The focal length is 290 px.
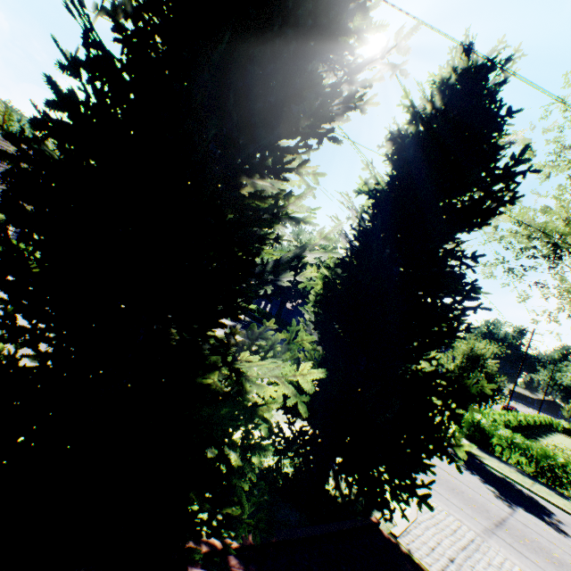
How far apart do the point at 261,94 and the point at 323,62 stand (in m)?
0.89

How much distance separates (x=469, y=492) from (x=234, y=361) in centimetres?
1282

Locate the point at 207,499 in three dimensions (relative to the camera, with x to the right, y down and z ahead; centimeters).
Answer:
(-90, 247, 330)

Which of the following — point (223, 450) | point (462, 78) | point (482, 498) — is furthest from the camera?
point (482, 498)

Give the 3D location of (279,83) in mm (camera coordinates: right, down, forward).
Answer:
(-66, -2316, 3271)

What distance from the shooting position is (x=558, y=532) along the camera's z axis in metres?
10.5

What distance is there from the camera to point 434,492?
9.74 m

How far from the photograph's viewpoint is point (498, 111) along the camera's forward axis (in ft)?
21.9

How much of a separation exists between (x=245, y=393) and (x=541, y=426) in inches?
2403

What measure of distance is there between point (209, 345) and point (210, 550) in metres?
2.61

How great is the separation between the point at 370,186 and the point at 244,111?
486cm

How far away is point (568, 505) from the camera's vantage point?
13.7 metres

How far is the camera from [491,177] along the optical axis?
23.3 ft

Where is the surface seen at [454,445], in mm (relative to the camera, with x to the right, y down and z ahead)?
(3694, 3499, 6238)

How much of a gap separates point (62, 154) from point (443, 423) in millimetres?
8754

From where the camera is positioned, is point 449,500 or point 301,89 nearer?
point 301,89

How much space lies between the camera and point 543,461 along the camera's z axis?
655 inches

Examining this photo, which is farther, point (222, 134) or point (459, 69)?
point (459, 69)

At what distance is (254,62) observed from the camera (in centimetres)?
311

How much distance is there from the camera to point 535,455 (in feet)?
53.6

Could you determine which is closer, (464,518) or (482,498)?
(464,518)

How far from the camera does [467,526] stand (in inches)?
331

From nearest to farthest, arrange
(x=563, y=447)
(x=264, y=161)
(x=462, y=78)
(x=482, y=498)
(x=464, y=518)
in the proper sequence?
(x=264, y=161) < (x=462, y=78) < (x=464, y=518) < (x=482, y=498) < (x=563, y=447)
